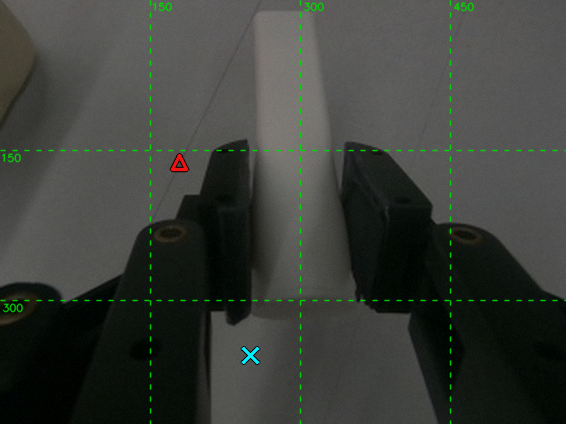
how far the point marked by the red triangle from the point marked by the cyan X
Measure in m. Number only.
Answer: 0.085
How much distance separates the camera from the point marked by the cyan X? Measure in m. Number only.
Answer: 0.149
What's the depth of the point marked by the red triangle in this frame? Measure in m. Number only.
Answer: 0.170
